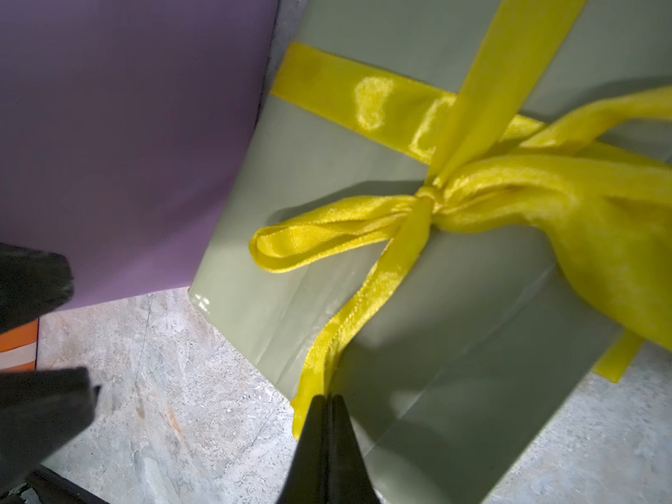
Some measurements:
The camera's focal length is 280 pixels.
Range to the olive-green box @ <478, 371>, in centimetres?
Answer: 8.8 centimetres
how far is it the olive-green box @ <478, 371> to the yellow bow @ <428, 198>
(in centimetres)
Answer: 5.1 centimetres
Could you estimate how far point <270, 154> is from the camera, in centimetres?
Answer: 11.5 centimetres
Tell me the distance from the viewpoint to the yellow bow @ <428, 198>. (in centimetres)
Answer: 8.9 centimetres
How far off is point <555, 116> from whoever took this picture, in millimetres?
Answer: 79 millimetres
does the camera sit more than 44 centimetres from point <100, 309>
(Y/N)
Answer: N
